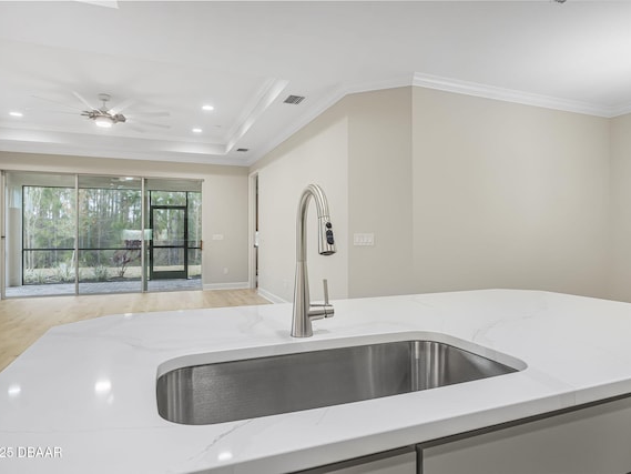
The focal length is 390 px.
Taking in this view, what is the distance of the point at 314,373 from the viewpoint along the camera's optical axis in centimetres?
101

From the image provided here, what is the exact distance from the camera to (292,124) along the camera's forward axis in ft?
17.2

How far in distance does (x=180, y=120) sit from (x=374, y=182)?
3472mm

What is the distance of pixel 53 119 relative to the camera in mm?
5821

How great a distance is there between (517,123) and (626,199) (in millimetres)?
1625

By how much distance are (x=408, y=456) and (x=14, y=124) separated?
24.8ft

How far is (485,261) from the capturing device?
3.91m

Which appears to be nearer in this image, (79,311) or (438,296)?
(438,296)

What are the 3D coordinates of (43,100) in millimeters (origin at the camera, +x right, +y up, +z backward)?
(-3390, 1705, -4935)

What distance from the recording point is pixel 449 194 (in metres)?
3.78

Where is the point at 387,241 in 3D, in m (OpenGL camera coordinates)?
(0.71, -0.04, -3.76)

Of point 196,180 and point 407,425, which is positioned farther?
point 196,180

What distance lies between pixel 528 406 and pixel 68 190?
806 cm

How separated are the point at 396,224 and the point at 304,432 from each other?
10.8ft

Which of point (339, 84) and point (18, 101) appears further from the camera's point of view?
point (18, 101)

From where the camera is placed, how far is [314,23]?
2.77 meters

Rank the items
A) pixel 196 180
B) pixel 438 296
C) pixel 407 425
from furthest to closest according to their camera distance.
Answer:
pixel 196 180, pixel 438 296, pixel 407 425

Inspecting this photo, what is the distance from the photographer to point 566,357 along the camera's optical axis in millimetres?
845

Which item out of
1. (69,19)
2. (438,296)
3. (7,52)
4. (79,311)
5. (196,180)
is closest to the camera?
(438,296)

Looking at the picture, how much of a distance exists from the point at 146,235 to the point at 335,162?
15.5 ft

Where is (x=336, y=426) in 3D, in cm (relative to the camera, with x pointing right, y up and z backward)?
(3, -28, -56)

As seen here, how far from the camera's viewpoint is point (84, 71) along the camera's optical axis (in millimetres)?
4040

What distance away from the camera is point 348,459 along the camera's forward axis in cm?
53
